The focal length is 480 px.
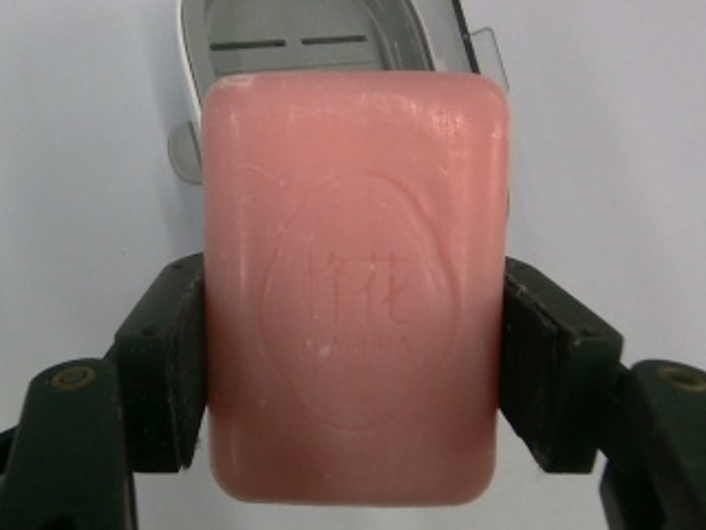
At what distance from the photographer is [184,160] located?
0.181 m

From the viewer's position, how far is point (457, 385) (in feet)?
0.250

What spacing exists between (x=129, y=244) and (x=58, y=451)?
141mm

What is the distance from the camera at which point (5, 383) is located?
0.536 feet

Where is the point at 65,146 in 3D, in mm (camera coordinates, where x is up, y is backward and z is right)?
(46, -174, -111)

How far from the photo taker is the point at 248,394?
0.075 m

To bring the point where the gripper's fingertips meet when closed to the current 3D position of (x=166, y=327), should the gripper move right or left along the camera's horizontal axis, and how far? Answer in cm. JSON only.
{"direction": "left", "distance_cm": 2.3}

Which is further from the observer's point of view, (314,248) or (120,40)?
(120,40)

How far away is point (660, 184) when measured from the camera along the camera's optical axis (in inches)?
8.85

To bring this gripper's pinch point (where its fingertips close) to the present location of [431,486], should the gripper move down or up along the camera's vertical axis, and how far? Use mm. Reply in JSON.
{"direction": "down", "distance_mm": 29}

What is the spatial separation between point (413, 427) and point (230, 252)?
0.039m

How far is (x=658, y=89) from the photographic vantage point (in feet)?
0.750

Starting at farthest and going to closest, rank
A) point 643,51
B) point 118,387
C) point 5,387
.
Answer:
1. point 643,51
2. point 5,387
3. point 118,387

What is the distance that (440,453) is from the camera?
78 millimetres

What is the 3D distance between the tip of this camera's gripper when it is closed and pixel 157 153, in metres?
0.113

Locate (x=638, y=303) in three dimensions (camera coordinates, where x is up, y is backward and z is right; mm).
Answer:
(-17, -218, 122)

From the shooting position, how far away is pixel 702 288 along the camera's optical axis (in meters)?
0.224

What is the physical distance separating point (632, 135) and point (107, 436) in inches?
9.49

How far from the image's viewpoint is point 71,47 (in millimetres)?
178

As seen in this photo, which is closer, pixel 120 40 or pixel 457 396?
pixel 457 396

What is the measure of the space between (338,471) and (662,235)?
8.08 inches

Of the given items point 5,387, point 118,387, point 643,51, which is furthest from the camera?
point 643,51

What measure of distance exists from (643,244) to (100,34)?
0.799 feet

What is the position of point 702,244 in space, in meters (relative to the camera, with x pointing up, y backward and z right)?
(0.009, -0.226, 0.153)

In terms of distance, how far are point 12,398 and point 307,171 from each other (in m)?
0.163

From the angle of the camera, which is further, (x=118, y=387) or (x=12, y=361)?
(x=12, y=361)

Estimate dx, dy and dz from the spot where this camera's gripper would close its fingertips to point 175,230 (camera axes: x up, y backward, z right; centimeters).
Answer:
(2.0, -6.7, -6.6)
